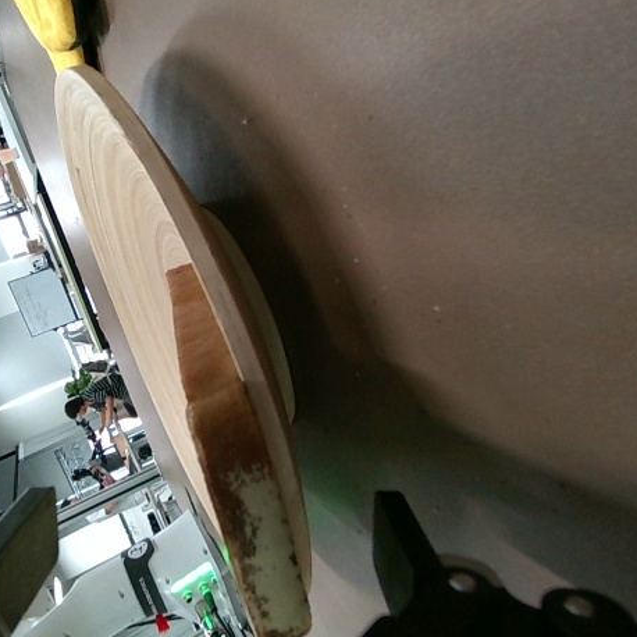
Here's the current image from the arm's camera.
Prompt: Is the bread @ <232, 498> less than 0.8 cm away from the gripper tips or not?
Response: No

